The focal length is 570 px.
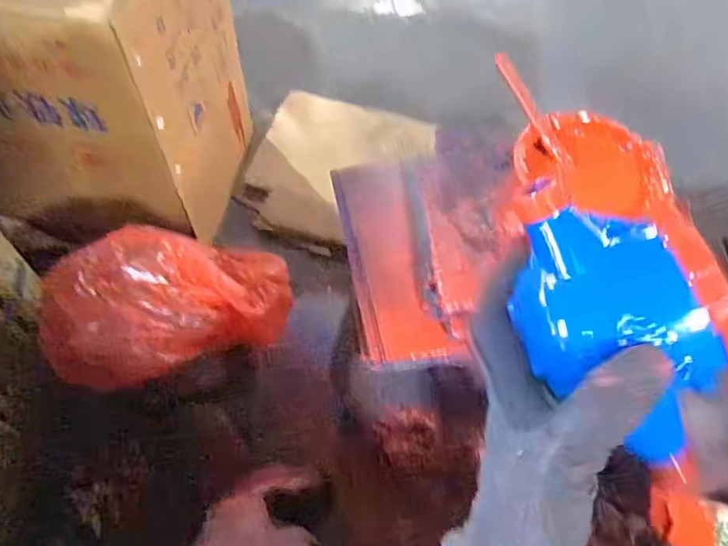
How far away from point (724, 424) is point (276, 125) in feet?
2.860

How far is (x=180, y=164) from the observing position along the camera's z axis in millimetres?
779

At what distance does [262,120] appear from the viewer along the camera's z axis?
1.136 meters

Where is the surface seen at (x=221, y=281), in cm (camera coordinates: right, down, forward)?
(-15.1, 0.9, 60.5)

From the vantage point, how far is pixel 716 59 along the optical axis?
47.31 inches

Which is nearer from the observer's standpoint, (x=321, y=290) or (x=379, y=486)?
(x=379, y=486)

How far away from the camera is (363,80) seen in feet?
3.883

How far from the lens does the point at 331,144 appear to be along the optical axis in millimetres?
1049

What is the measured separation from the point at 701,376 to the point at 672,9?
127.2cm

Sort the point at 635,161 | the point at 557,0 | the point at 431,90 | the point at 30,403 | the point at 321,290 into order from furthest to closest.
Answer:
the point at 557,0 → the point at 431,90 → the point at 321,290 → the point at 30,403 → the point at 635,161

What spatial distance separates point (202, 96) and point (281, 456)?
0.522m

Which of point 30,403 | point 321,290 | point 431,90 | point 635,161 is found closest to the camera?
point 635,161

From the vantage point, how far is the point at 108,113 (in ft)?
2.297

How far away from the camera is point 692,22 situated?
121.2 cm

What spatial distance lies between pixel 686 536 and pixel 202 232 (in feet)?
2.527

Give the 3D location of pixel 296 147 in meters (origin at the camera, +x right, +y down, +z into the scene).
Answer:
(-0.124, -0.231, 1.053)

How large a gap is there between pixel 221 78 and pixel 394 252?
1.448 feet

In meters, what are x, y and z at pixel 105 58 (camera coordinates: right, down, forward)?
(-0.276, -0.229, 0.609)

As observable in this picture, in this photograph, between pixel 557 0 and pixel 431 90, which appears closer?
pixel 431 90

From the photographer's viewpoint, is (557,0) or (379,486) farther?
(557,0)

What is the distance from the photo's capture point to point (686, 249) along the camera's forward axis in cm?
23.3

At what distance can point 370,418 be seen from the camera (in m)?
0.785

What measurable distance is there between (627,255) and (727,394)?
2.270ft
